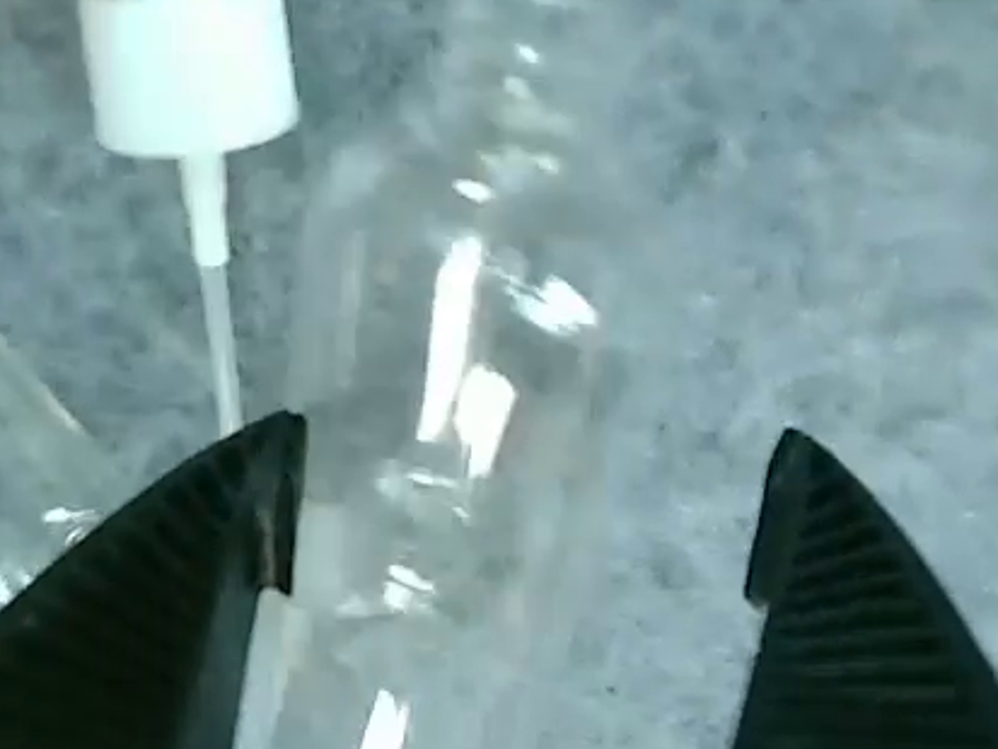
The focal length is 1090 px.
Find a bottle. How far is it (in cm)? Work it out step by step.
Position in the image: (453, 305)
Edge pixels: (291, 376), (595, 396)
Apparent size = √((595 − 291)² + (396 − 376)²) = 305 px
Actual size ≈ 4.2 cm
Depth = focal length × actual size / apparent size = 1090 × 4.2 / 305 = 15.0 cm
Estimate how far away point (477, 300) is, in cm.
14.3
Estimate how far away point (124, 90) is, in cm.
11.4
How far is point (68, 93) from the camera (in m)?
0.137
